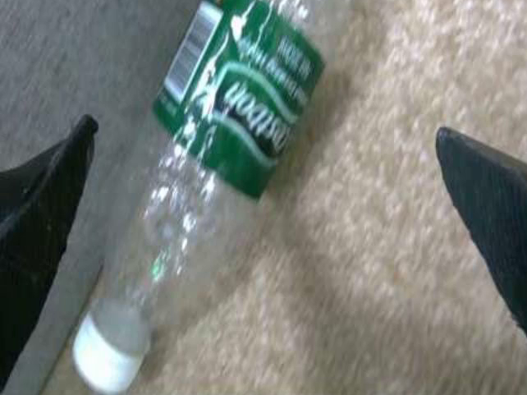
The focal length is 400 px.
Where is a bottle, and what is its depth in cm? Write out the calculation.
Pixel: (245, 70)
Endpoints: (144, 127), (268, 180)
Size in pixels = √((268 − 144)² + (180 − 127)²) = 135 px
Real size ≈ 5.5 cm
Distance = focal length × real size ÷ size in pixels = 400 × 5.5 ÷ 135 = 16.3 cm
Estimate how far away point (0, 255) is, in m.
0.08
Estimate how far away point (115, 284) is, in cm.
18.7
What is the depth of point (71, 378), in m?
0.22
